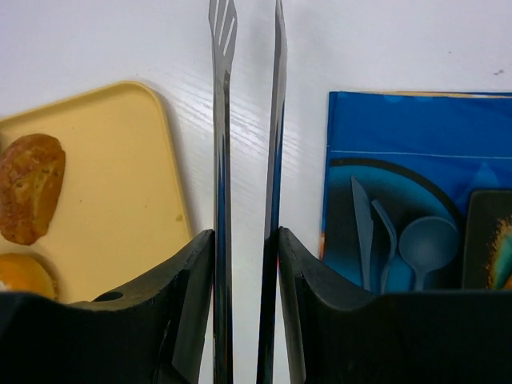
Measured from the fingertips, the dark plate at (484,225) is 7 inches away.
Straight-line range from the fingertips to the tray at (103,185): 8 inches.
